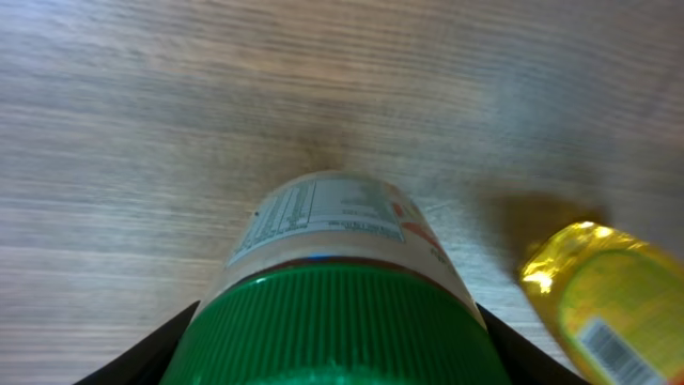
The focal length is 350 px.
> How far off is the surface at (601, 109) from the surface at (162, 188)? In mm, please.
194 mm
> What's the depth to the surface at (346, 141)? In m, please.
Roughly 0.145 m.
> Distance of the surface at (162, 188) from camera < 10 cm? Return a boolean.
False
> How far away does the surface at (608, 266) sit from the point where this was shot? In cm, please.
It's roughly 15.3 cm from the lens.
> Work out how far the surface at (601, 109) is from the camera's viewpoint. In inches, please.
Close to 6.0 in.
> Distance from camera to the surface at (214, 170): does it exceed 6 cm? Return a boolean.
True
